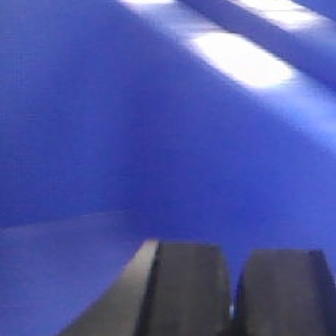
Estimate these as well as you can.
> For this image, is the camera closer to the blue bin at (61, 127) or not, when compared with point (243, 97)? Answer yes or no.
No
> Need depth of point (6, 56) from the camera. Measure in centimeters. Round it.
Looks like 48 centimeters.
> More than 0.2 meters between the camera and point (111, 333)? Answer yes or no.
No
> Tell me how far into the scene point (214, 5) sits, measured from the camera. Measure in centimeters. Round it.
47 centimeters, roughly.
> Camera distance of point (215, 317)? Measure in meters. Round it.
Its depth is about 0.10 meters.
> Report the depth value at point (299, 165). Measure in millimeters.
Maybe 294 millimeters.
